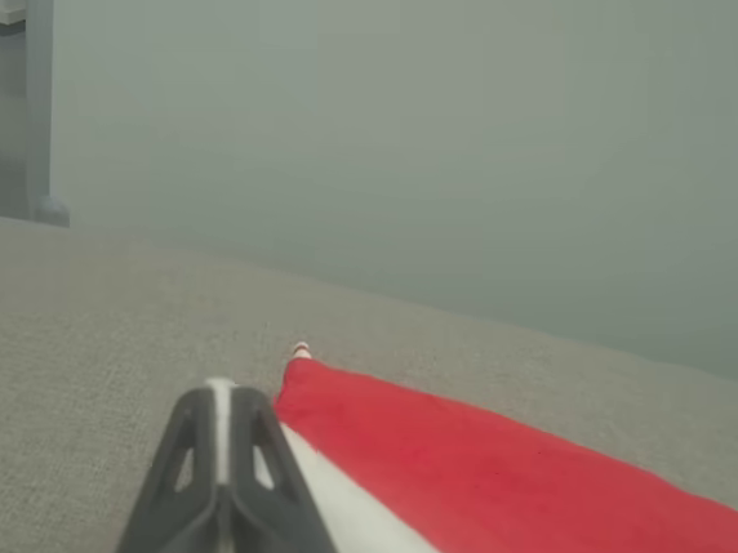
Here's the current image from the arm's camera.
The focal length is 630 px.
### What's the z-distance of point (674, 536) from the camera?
0.240 meters

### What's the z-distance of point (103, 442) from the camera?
0.216 meters

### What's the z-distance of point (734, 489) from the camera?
0.301 meters

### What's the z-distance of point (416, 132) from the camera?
0.654 meters

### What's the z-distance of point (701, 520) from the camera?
0.256 meters

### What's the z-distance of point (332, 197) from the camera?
0.684 meters

